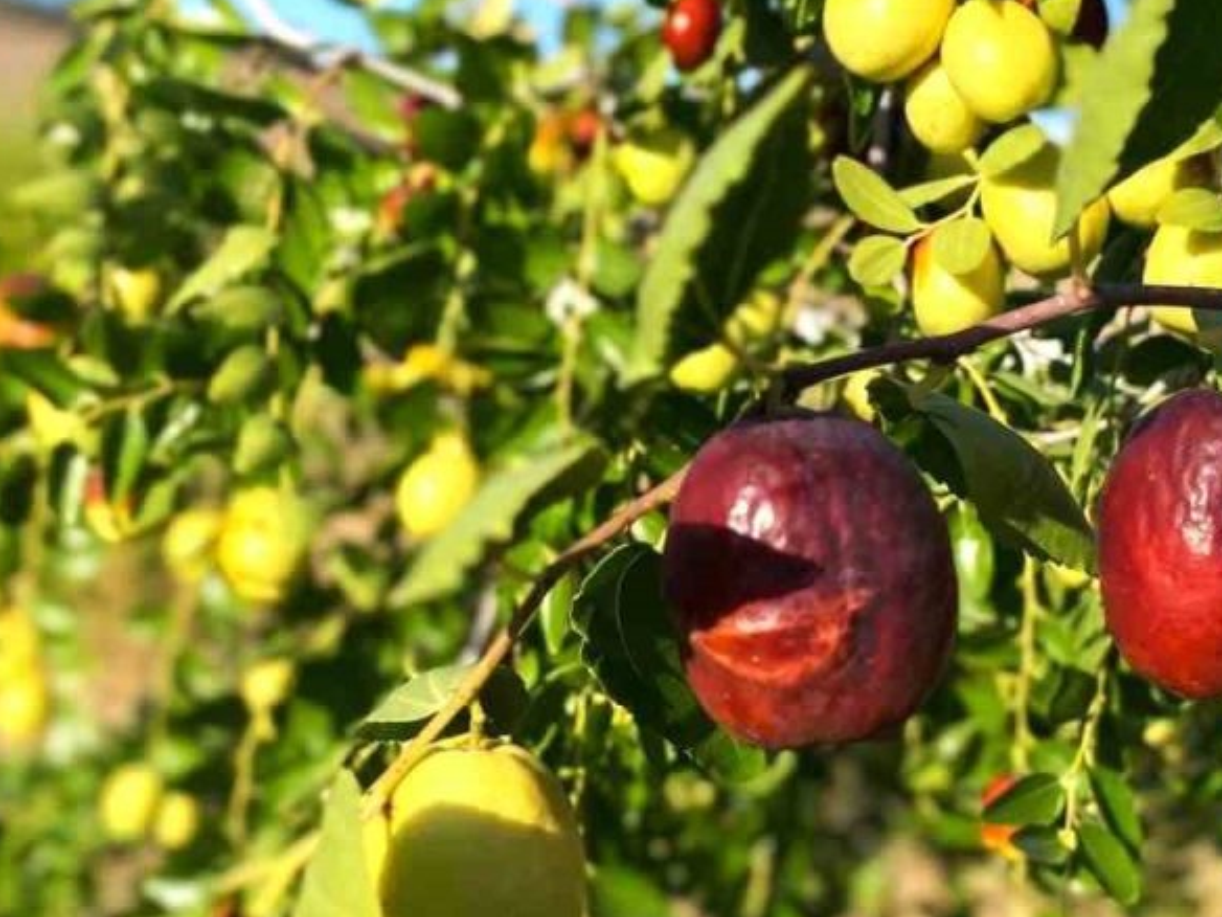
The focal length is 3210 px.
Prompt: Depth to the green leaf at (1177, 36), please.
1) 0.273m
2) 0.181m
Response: 1)

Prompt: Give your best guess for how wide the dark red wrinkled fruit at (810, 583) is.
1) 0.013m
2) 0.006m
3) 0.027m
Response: 3)

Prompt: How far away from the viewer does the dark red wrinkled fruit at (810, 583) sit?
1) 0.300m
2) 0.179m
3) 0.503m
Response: 1)

